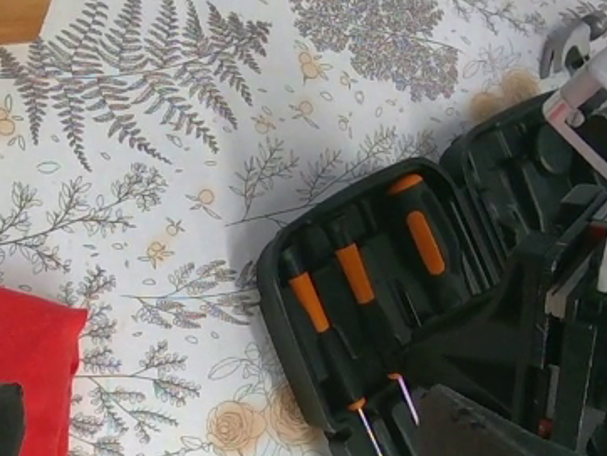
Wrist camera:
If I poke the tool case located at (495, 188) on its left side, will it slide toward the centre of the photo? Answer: No.
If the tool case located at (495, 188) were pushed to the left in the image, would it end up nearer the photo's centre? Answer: Yes.
